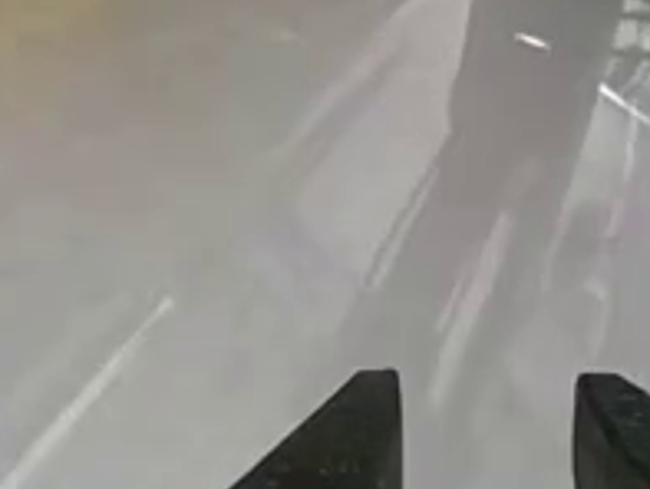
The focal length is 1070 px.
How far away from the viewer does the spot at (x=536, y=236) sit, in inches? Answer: about 14.6 in
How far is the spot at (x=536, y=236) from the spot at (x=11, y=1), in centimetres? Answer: about 18.7 cm
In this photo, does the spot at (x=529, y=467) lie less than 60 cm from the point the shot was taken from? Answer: yep
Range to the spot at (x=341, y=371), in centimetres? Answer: about 27.9 cm
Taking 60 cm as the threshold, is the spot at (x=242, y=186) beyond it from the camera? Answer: nope
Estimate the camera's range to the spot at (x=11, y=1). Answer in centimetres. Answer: about 32.6 cm
